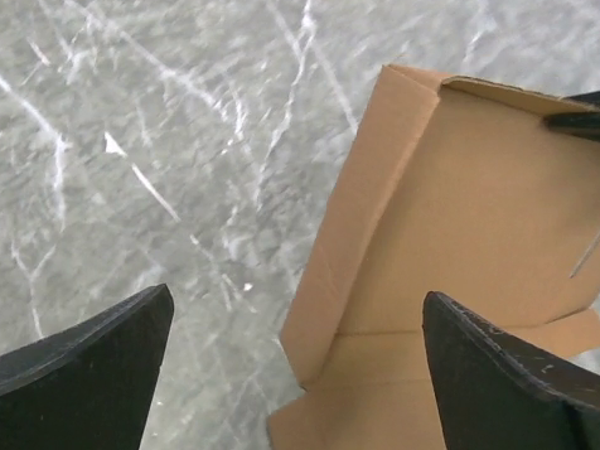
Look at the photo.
**Question:** Which is farther away in this picture, the spot at pixel x=238, y=251 or the spot at pixel x=465, y=405?
**Answer:** the spot at pixel x=238, y=251

**Question:** How do the spot at pixel x=20, y=410 and the spot at pixel x=82, y=165 compare, which is closer to the camera?
**Answer:** the spot at pixel x=20, y=410

**Question:** Looking at this photo, what's the depth of the spot at pixel x=154, y=44? Report lengths in cm.
**Answer:** ~45.7 centimeters

**Question:** Range to the spot at pixel x=523, y=213? Report lengths in cm.
**Answer:** ~25.4 centimeters

